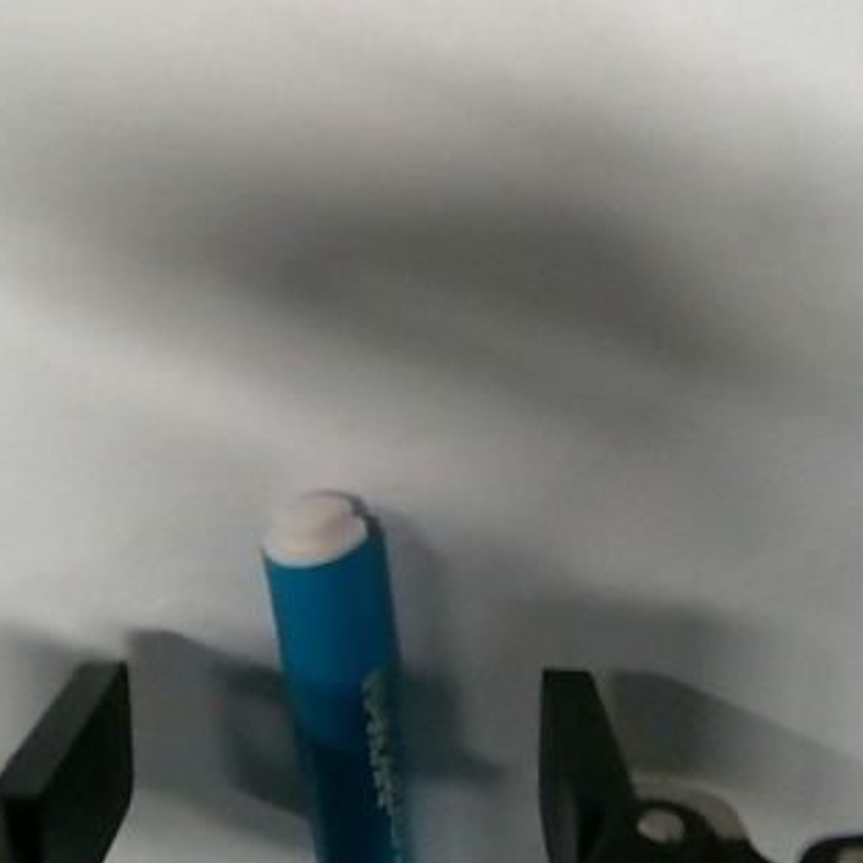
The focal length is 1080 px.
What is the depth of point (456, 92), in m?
0.146
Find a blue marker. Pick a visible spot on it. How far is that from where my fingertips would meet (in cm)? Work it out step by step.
Where the fingertips would meet: at (340, 723), depth: about 16.4 cm
Blue marker: at (323, 548), depth: about 15.3 cm
Forward = object depth - fingertip depth = 15.3 - 16.4 = -1.1 cm
Right of the fingertips: about -0.2 cm
Down from the fingertips: about -2.9 cm
Straight-line distance = sqrt(forward^2 + right^2 + down^2) = sqrt((-1.1)^2 + (-0.2)^2 + (-2.9)^2) = 3.1 cm
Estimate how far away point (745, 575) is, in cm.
15.7
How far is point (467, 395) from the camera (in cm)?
15.5
